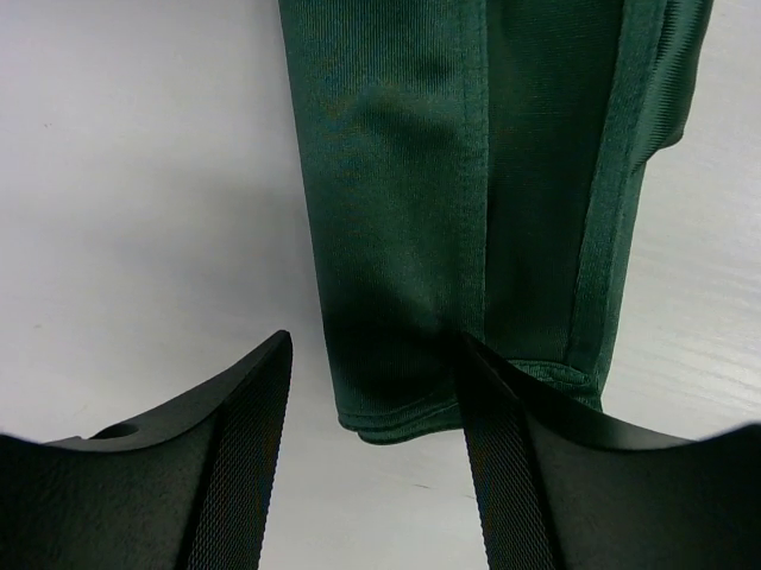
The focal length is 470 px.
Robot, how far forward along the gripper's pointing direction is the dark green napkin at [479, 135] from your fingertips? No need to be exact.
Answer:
About 3 cm, forward only.
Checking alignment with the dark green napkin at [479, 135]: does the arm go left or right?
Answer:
The answer is right.
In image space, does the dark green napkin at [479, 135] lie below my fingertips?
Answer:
No.
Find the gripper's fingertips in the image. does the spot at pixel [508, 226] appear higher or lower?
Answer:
In the image, the spot at pixel [508, 226] appears higher than the gripper's fingertips.
